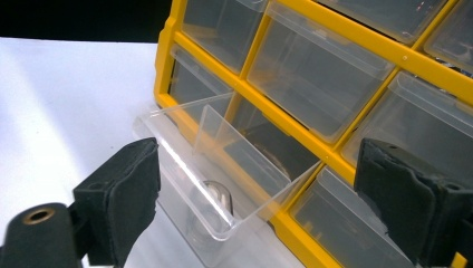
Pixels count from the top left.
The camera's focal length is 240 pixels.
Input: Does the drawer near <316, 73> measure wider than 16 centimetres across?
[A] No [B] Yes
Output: [A]
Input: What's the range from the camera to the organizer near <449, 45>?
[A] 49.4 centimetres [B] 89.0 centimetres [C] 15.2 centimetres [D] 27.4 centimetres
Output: [C]
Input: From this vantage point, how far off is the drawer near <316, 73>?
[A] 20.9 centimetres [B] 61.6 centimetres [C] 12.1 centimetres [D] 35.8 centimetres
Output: [A]
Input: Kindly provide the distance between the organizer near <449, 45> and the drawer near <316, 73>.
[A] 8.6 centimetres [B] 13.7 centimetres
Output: [A]
